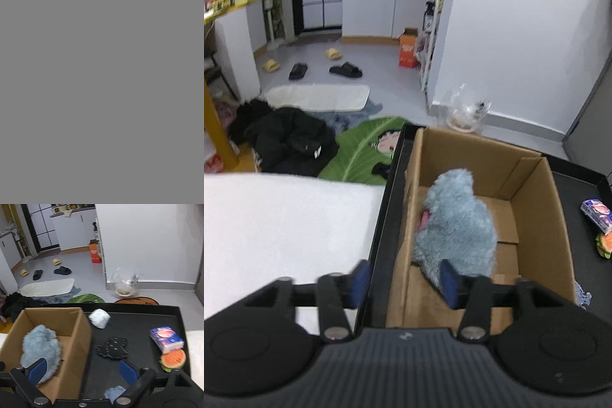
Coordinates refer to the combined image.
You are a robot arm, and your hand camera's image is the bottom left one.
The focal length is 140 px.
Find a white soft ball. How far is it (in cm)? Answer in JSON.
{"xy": [99, 320], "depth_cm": 34.1}
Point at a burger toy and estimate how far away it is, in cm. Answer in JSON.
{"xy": [172, 359], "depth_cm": 22.7}
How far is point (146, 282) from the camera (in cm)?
108.7
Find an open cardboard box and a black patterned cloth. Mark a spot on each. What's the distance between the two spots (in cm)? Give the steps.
Open cardboard box: pixel (83, 338), depth: about 26.5 cm
Black patterned cloth: pixel (111, 348), depth: about 29.1 cm
Offset across the image: about 6.6 cm
Depth offset = 29.1 - 26.5 = 2.6 cm
Straight-line distance = sqrt(offset across the image^2 + depth offset^2) = sqrt(6.6^2 + 2.6^2) = 7.1 cm
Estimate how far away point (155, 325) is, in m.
0.316
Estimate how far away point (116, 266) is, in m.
1.050
